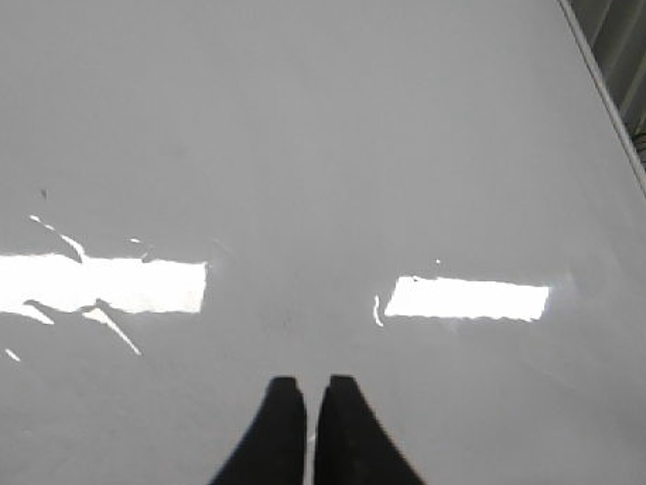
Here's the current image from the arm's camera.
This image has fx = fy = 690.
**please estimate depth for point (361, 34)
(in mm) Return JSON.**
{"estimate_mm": 456}

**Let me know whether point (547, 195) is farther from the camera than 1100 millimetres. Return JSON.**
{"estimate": false}

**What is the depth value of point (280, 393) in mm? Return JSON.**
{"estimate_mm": 108}

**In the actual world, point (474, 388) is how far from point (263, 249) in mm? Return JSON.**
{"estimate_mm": 144}

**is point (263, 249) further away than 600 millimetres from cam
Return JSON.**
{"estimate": false}

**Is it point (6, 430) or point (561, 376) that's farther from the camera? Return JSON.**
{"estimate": "point (561, 376)"}

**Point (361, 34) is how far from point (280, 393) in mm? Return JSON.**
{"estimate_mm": 384}

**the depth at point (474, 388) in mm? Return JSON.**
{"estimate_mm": 383}

